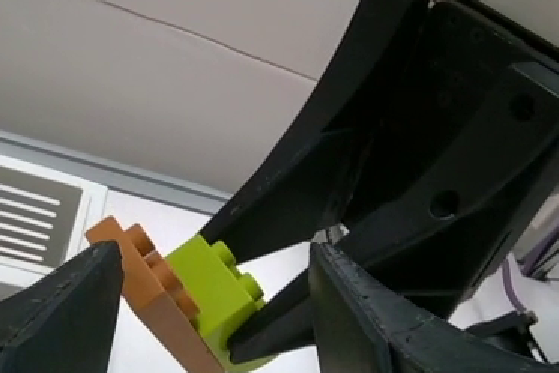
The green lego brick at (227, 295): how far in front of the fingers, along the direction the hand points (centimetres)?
0.6cm
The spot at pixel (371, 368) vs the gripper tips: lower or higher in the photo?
lower
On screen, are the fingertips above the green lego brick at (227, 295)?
yes
